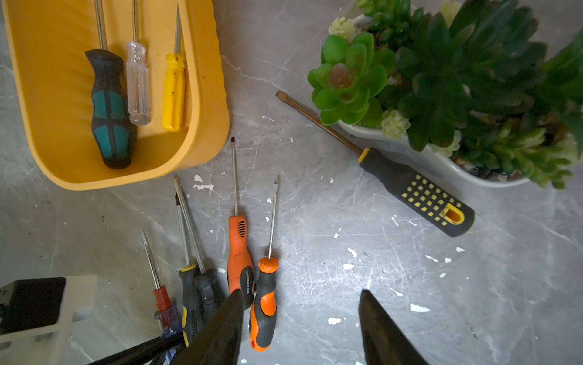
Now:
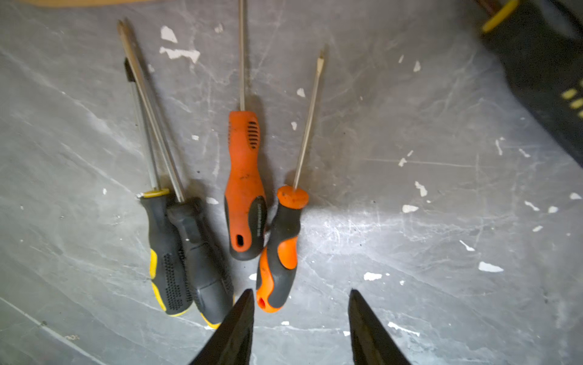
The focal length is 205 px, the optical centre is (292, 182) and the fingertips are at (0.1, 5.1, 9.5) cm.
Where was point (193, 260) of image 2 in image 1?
[208, 313]
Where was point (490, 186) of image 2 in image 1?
[398, 247]
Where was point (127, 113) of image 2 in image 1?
[174, 221]
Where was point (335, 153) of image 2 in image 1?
[293, 233]
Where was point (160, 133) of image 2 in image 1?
[191, 230]
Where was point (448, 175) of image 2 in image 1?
[367, 241]
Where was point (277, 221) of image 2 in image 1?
[259, 281]
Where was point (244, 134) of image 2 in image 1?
[236, 229]
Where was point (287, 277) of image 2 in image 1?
[268, 322]
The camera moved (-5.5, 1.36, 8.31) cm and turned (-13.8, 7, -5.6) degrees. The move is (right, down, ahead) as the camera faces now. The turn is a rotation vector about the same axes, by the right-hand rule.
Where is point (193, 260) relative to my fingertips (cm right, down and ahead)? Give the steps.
Same point in image 1: (208, 313)
Lens distortion: small, but non-square pixels can throw off triangulation
Depth by eye ≈ 13.8 cm
Right of the camera ≈ -6.7 cm
Down from the camera ≈ 4.9 cm
From the fingertips = (right, down, depth) - fingertips = (-6.7, 4.9, 13.8) - (0.1, 5.1, 9.5) = (-6.8, -0.2, 4.3) cm
Between the fingers? no
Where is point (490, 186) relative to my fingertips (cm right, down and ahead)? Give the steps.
Same point in image 1: (398, 247)
Lens distortion: small
With the camera's turn undone = (398, 247) rotated by (13.8, -7, 5.6) degrees = (360, 202)
Disparity in x = 360 - 490 = -130 px
Pixels from centre = 360 - 292 = 68 px
Depth = (focal length * move right - pixels from centre * move ahead) / disparity = (205 * (-5.5) - 68 * 8.31) / (-130) = (-1127.5 - 565.08) / (-130) = -1692.58 / (-130) = 13.0 cm
Right of the camera = (x - centre x) * depth / focal length = (490 - 292) * 13.0 / 205 = 12.6 cm
Down from the camera = (y - centre y) * depth / focal length = (186 - 182) * 13.0 / 205 = 0.3 cm
From the fingertips = (right, down, depth) - fingertips = (12.6, 0.3, 13.0) - (0.1, 5.1, 9.5) = (12.5, -4.8, 3.5) cm
Between the fingers? no
